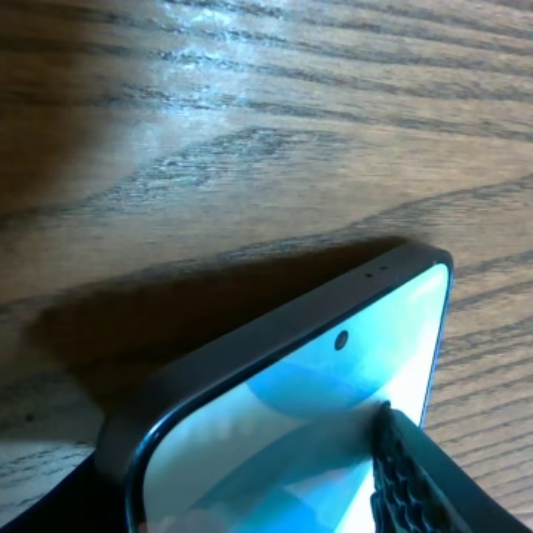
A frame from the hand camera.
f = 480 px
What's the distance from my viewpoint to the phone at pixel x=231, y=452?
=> Depth: 7 centimeters.
